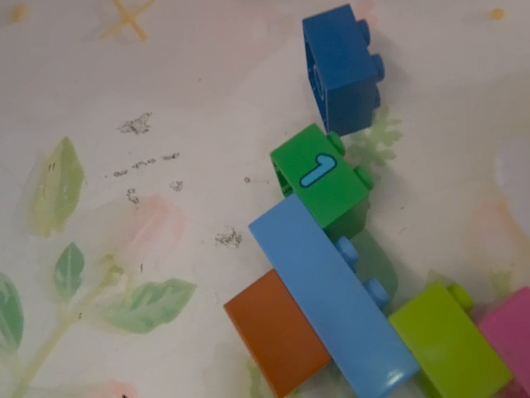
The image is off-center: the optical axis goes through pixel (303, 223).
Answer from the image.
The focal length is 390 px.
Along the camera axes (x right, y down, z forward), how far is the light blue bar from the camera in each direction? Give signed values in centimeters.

(1.6, 2.6, 11.4)

